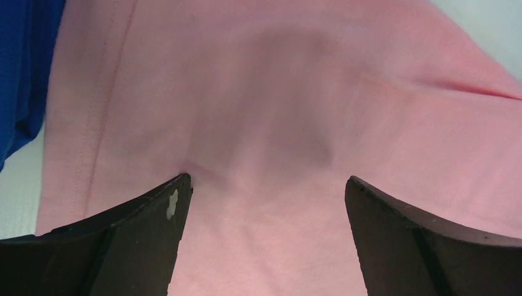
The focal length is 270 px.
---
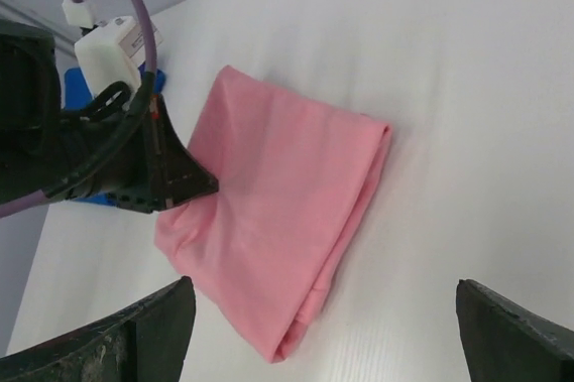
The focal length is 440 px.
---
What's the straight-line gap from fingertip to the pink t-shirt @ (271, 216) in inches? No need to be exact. Estimated at 11 inches.
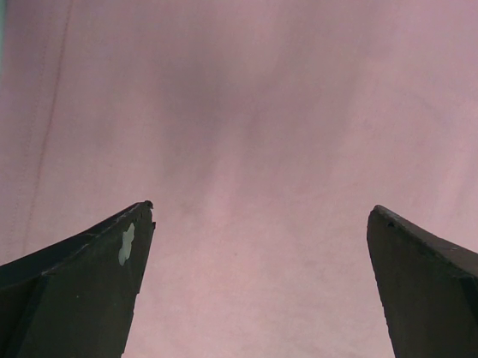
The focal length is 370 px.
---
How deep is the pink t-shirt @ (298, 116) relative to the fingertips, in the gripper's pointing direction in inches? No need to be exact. Looks like 3 inches.
